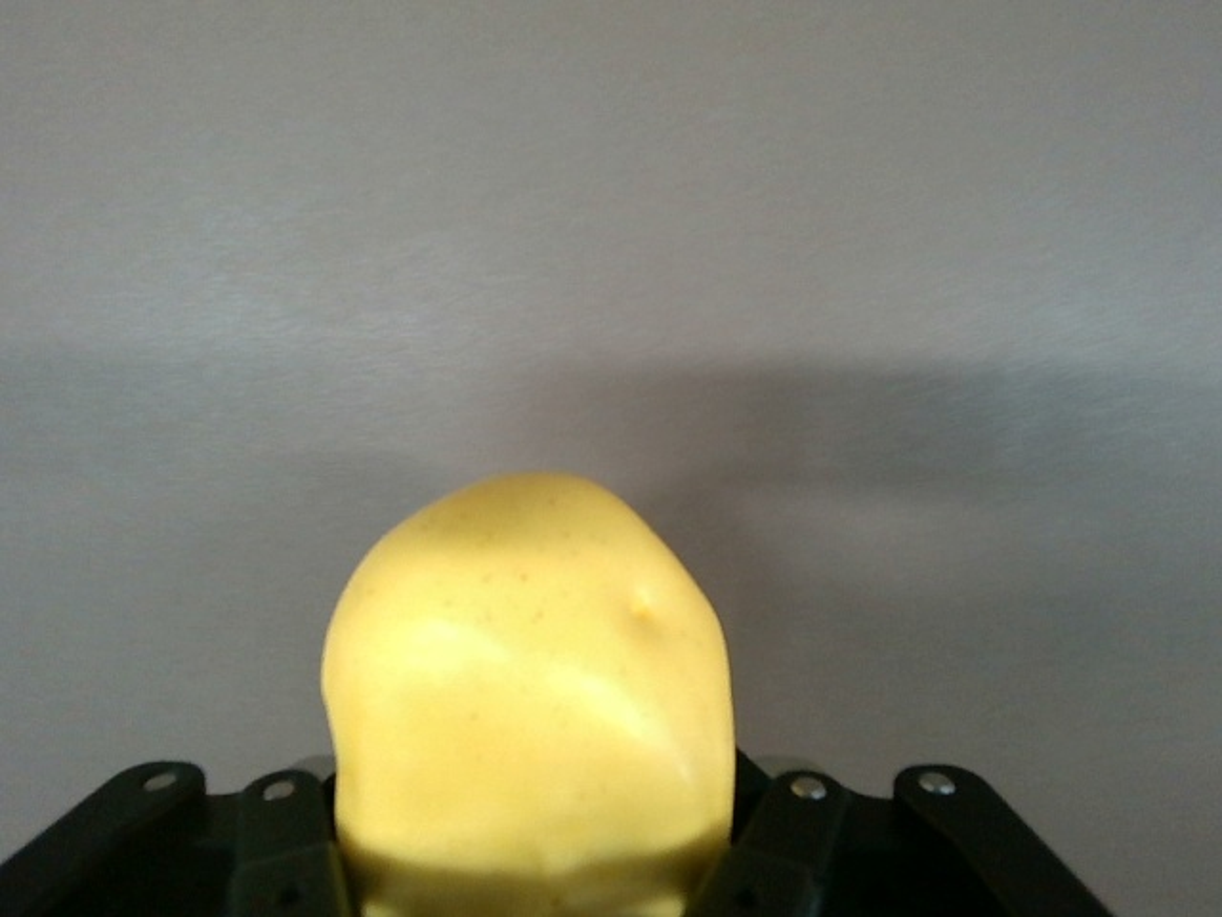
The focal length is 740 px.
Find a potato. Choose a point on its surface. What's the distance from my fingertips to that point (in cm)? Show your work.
Where the fingertips would meet: at (570, 746), depth ≈ 16.4 cm
Potato: at (527, 669), depth ≈ 10.2 cm
Ahead = object depth - fingertip depth = 10.2 - 16.4 = -6.2 cm
Right of the fingertips ≈ -0.2 cm
Down from the fingertips ≈ -3.4 cm
Distance = √(ahead² + right² + down²) = √((-6.2)² + (-0.2)² + (-3.4)²) = 7.1 cm
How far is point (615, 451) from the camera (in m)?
0.178
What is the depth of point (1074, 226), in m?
0.169
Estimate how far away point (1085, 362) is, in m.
0.174
